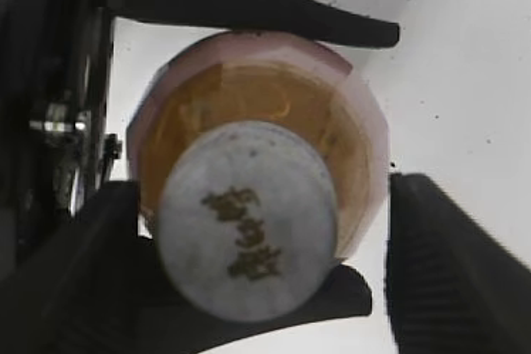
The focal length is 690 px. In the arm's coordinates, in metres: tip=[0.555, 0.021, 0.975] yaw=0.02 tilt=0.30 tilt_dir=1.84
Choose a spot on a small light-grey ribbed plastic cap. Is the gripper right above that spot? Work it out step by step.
Small light-grey ribbed plastic cap: pixel (247, 218)
Spot straight below the gripper: (265, 230)
Error right in the image ≈ -0.002 m
Error up in the image ≈ 0.007 m
Image right, in the arm's axes = (cos(yaw), sin(yaw)) = (cos(0.02), sin(0.02)) = (1.000, 0.020)
Image up, in the arm's axes = (-sin(yaw), cos(yaw)) = (-0.020, 1.000)
Move = error right · image right + error up · image up = -0.002 · (1.000, 0.020) + 0.007 · (-0.020, 1.000) = (-0.002, 0.007) m
Goal = tip + move = (0.555, 0.021) + (-0.002, 0.007) = (0.553, 0.028) m
Distance to move = √((-0.002)² + 0.007²) = 0.007 m
Lined up (within 0.02 m)? 0.007 < 0.02, so yes
